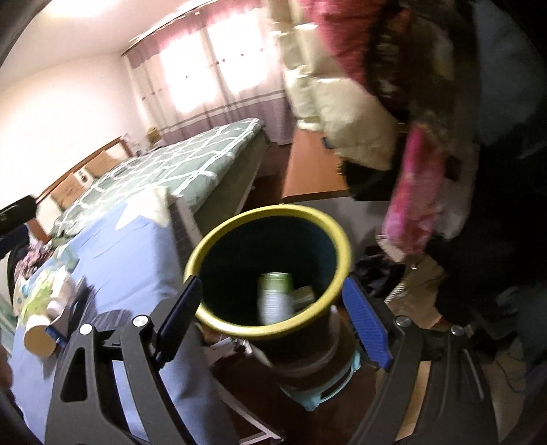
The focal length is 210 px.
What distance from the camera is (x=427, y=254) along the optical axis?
20.9 centimetres

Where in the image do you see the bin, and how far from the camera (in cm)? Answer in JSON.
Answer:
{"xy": [270, 214], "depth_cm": 37.1}

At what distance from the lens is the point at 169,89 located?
250.1cm

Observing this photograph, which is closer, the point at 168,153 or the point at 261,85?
the point at 168,153

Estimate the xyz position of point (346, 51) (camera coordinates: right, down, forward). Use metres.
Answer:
(0.070, -0.160, 0.136)

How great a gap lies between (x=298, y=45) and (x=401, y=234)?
0.990 feet

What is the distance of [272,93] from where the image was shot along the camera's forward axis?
2428 mm

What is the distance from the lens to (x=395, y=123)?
0.20 metres

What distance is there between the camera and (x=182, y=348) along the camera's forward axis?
16.1 cm

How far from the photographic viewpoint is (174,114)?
275.7 cm

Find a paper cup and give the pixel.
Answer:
(38,337)

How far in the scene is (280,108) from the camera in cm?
252.5

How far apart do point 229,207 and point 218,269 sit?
0.90 metres

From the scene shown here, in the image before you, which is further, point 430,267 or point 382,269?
point 382,269

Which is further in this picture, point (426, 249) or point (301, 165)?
point (301, 165)

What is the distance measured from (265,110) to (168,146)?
1.37m

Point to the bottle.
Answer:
(275, 297)

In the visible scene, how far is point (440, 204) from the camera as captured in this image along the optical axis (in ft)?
0.54

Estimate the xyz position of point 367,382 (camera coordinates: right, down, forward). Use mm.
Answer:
(355, 588, 553)

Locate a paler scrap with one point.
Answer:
(303, 294)

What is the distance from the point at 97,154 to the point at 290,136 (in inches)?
107.96

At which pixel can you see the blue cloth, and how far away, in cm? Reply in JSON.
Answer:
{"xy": [137, 260], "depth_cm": 26.6}
